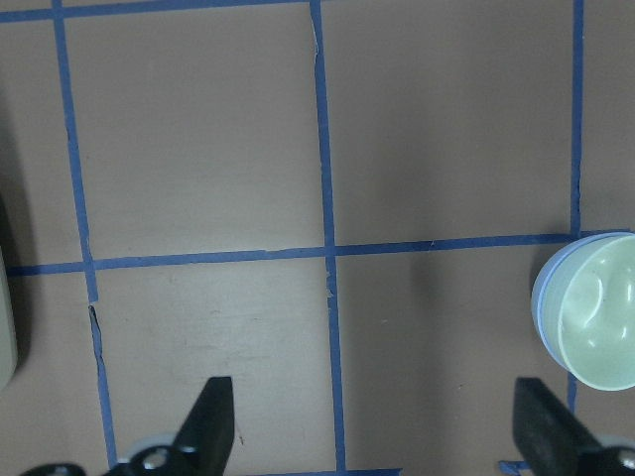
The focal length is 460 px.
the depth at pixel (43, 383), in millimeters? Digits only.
477
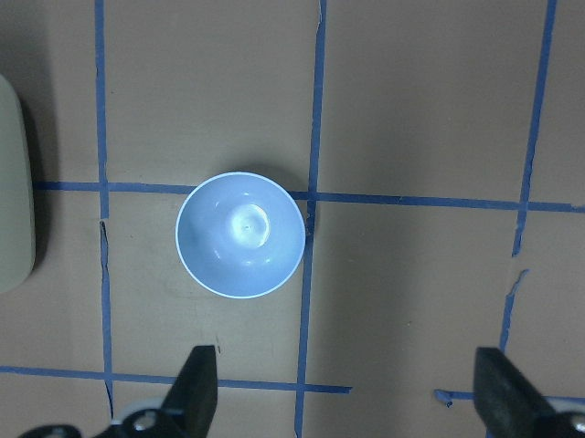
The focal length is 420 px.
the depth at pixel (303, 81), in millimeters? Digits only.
466
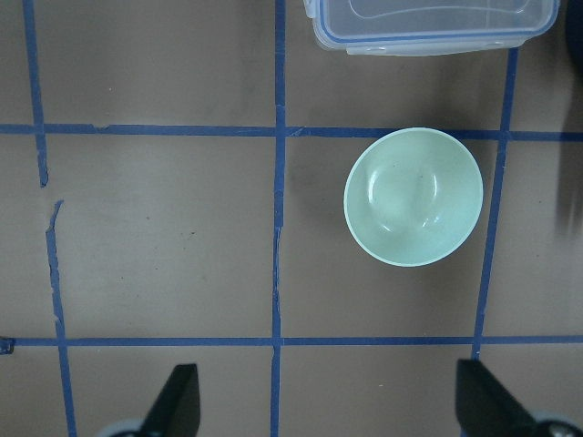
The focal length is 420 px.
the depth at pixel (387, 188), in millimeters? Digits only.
452
